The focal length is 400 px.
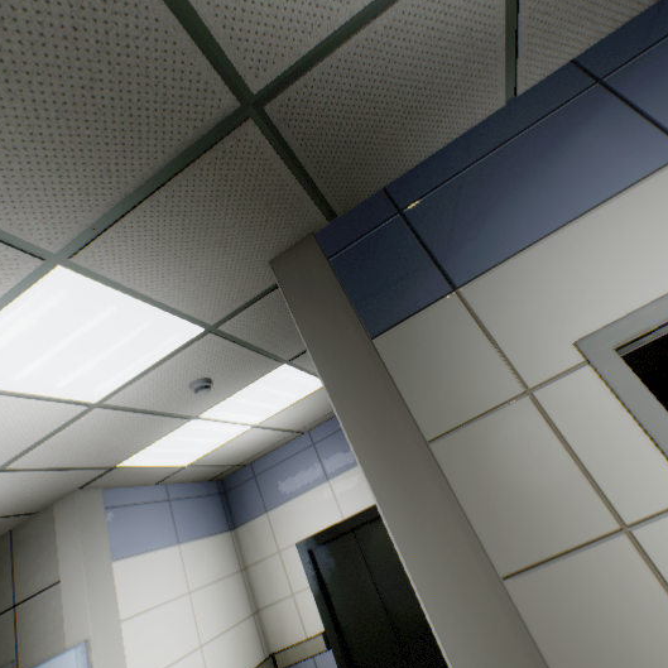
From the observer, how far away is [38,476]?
324cm

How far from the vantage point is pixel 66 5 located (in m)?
0.97

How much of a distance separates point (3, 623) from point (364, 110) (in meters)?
5.29

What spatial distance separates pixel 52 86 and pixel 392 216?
1419mm

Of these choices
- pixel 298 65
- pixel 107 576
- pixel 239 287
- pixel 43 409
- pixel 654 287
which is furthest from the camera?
pixel 107 576

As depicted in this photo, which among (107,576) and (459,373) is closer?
(459,373)

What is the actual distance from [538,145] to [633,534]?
1.55m

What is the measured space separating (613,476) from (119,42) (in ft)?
6.68

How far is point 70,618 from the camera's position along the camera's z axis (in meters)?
3.45

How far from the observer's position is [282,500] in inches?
216

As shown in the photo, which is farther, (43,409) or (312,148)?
(43,409)

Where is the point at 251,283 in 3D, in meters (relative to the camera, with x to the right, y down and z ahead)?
(-0.47, -0.29, 2.27)

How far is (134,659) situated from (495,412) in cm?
400

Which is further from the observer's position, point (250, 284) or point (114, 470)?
point (114, 470)

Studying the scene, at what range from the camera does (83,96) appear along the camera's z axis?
115 centimetres

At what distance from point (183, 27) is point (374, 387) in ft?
4.69

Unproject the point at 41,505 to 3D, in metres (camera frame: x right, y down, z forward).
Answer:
(-2.81, 1.64, 3.80)

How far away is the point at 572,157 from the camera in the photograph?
175 cm

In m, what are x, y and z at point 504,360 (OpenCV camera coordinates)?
(0.67, 0.10, 1.63)

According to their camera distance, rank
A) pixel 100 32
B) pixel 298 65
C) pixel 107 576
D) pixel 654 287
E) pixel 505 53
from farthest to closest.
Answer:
1. pixel 107 576
2. pixel 505 53
3. pixel 654 287
4. pixel 298 65
5. pixel 100 32

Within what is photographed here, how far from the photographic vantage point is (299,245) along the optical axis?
2120 mm

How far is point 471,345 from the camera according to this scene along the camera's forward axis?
1694mm

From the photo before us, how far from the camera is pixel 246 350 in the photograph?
291 centimetres
